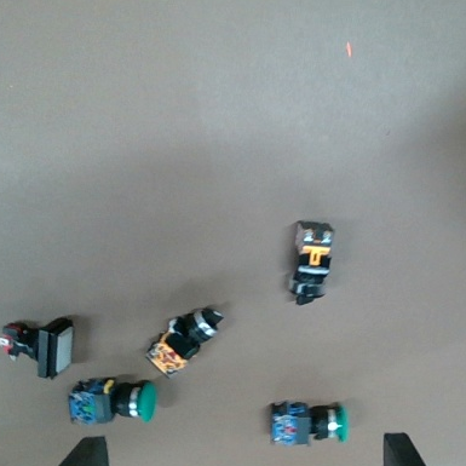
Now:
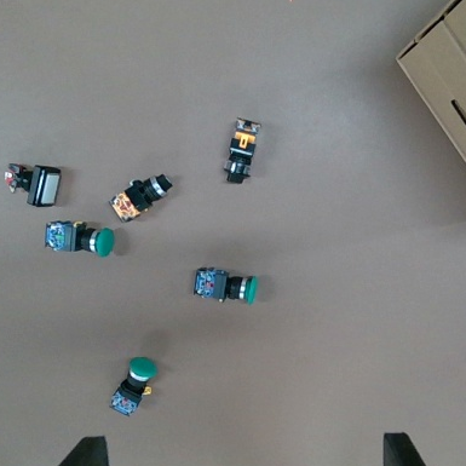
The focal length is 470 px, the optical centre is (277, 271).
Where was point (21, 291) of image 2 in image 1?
out of view
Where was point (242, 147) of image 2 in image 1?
[314, 264]
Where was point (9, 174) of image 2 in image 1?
[4, 341]
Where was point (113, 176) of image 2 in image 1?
[142, 315]
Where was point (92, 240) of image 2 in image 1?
[132, 404]
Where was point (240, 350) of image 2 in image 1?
out of view
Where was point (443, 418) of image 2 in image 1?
out of view
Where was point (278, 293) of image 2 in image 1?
[370, 414]
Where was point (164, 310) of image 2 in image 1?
[232, 458]
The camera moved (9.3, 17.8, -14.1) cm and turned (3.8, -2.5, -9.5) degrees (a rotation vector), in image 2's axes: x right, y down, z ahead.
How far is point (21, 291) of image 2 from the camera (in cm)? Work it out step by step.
Same point in image 1: out of view, so can't triangulate
Depth ~ 64.2 cm
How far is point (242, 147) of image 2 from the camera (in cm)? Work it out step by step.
Same point in image 1: (314, 264)
Lens distortion: small
With the camera's turn undone = (314, 264) rotated by (-3.8, 2.5, 9.5) degrees = (333, 303)
Parallax in y = 303 - 147 = 156 px
Pixels from centre = 303 - 271 = 32 px
Depth = (focal length * move down - pixels from centre * move ahead) / parallax = (470 * 17.8 - 32 * (-14.1)) / 156 = (8366 - (-451.2)) / 156 = 8817.2 / 156 = 56.5 cm
